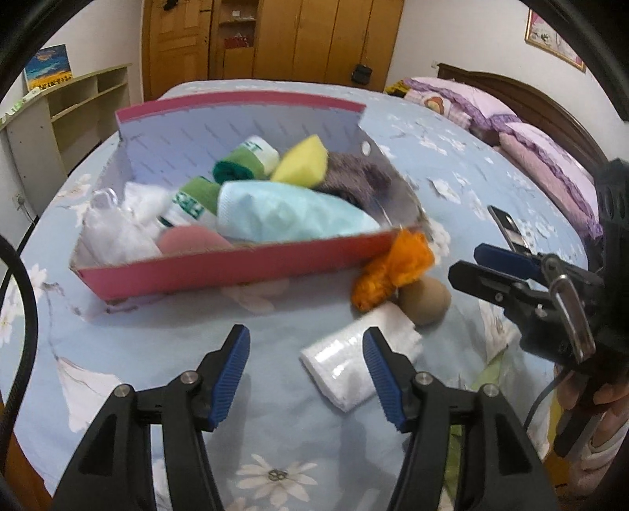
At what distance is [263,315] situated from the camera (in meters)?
0.164

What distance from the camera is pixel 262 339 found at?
0.154m

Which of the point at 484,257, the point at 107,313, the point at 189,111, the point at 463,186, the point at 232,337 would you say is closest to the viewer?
the point at 232,337

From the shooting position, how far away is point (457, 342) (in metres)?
0.174

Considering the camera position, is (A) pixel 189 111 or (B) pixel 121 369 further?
(A) pixel 189 111

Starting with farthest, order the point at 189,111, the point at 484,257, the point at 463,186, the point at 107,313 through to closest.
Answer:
the point at 463,186 → the point at 189,111 → the point at 484,257 → the point at 107,313

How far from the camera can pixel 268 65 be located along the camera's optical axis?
1.899m

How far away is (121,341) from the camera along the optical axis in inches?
5.02

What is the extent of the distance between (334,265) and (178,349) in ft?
0.425

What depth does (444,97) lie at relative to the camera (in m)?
0.946

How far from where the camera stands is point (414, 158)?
1.341 feet

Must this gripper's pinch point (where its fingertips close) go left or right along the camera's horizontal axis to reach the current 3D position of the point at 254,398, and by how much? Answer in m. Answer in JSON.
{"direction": "left", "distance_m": 0.030}

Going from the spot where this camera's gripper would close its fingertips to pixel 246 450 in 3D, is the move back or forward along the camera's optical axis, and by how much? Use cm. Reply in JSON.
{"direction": "back", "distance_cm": 2.2}

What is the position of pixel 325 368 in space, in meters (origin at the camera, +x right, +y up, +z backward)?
(0.013, -0.061, -0.137)

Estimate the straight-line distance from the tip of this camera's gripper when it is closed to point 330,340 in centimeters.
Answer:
2.9

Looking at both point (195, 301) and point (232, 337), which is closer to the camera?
point (232, 337)

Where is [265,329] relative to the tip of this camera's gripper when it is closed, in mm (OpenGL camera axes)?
(-26, -6, -28)

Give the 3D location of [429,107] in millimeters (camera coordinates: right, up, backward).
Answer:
(744, 955, -1044)

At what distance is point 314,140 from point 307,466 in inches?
10.63

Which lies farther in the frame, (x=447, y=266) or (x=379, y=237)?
(x=447, y=266)

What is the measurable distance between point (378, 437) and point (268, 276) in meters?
0.138

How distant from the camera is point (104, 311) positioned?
13.5 cm

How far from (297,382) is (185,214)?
146mm

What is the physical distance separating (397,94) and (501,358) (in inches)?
92.39

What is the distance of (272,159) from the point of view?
0.223 metres

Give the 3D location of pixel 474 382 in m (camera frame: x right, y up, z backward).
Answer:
(0.149, -0.100, -0.154)

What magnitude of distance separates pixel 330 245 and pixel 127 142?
24.0cm
